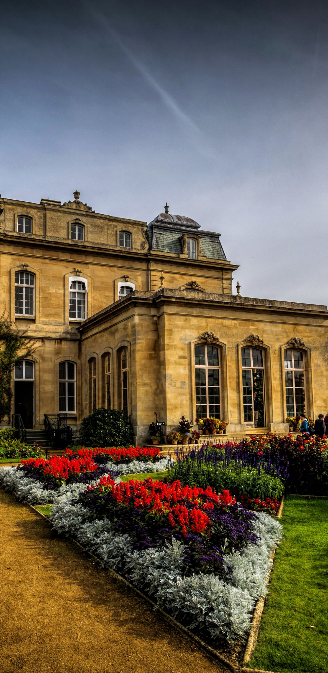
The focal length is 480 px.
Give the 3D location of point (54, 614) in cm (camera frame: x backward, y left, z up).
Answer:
(-441, 99, -253)

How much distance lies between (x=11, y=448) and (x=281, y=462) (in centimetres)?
900

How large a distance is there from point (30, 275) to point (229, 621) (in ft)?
66.4

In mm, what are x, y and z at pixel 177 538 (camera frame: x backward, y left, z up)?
(-5434, -147, -2266)

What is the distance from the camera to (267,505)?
7.85m

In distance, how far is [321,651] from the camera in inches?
151

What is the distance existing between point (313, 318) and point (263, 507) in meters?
13.5

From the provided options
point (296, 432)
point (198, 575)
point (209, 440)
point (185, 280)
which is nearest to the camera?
point (198, 575)

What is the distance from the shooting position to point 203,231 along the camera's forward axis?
89.3 feet

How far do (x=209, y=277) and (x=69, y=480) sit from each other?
1861 centimetres

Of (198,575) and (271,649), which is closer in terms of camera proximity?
(271,649)

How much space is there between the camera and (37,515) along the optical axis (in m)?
7.96

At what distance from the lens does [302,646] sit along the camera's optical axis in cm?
391

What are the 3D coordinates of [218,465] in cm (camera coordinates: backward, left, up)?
(-899, -101, -239)

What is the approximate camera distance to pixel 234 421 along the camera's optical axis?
1736 centimetres

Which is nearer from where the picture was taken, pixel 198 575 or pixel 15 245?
pixel 198 575

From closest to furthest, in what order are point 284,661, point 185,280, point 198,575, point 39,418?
point 284,661 < point 198,575 < point 39,418 < point 185,280

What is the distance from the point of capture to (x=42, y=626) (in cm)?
418

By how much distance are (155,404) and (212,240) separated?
1382 centimetres

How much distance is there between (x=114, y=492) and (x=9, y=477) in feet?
13.8

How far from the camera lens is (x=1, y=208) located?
72.2 ft

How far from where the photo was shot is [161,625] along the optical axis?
4270 millimetres

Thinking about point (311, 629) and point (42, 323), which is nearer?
point (311, 629)
